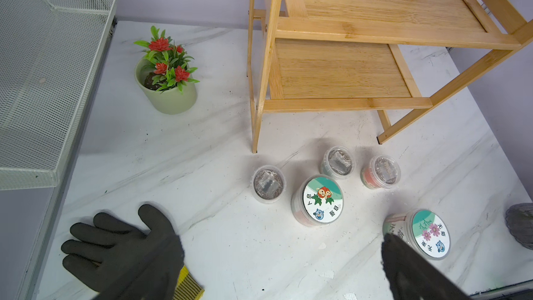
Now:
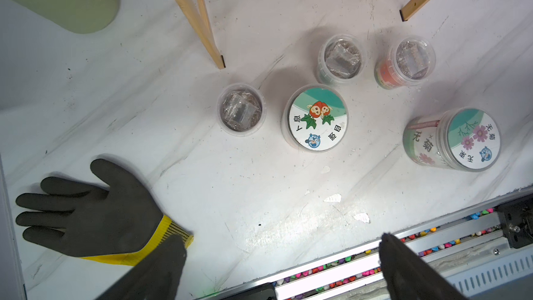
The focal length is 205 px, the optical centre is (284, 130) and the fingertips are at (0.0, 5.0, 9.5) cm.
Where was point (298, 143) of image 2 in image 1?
[307, 215]
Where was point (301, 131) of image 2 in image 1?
[311, 206]
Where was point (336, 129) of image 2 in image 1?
[335, 208]
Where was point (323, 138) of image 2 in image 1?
[326, 213]
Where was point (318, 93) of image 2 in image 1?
[323, 181]
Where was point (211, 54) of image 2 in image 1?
[254, 143]
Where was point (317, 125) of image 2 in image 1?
[322, 203]
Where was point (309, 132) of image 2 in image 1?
[316, 207]
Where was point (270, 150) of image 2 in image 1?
[280, 221]
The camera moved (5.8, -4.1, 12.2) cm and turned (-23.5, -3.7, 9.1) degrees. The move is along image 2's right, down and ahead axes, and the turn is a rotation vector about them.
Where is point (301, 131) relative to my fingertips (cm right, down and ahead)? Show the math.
In image 1: (311, 206)
Lens distortion: small
Corrected for the turn = (311, 206) rotated by (23.5, 3.7, -9.1) degrees = (327, 113)
Parallax in x = 327 - 301 = 26 px
Pixels from centre = 327 - 284 = 43 px
Depth = (focal length * move right - pixels from centre * move ahead) / parallax = (205 * 5.8 - 43 * 12.2) / 26 = (1189 - 524.6) / 26 = 664.4 / 26 = 25.6 cm
Right of the camera = (x - centre x) * depth / focal length = (301 - 284) * 25.6 / 205 = 2.1 cm
Down from the camera = (y - centre y) * depth / focal length = (131 - 130) * 25.6 / 205 = 0.1 cm
Offset = (right, down, depth) - fingertips = (2.1, 0.1, 25.6) - (0.0, 5.0, 9.5) = (2.1, -4.9, 16.1) cm
Between the fingers? no
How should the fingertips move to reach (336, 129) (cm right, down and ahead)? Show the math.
In image 1: (335, 208)
Lens distortion: small, but non-square pixels can throw off triangulation
Depth ~ 26.3 cm
Right of the camera = (x - centre x) * depth / focal length = (336 - 284) * 26.3 / 205 = 6.7 cm
Down from the camera = (y - centre y) * depth / focal length = (129 - 130) * 26.3 / 205 = -0.1 cm
Offset = (right, down, depth) - fingertips = (6.7, -0.1, 26.3) - (0.0, 5.0, 9.5) = (6.7, -5.1, 16.8) cm
Between the fingers? no
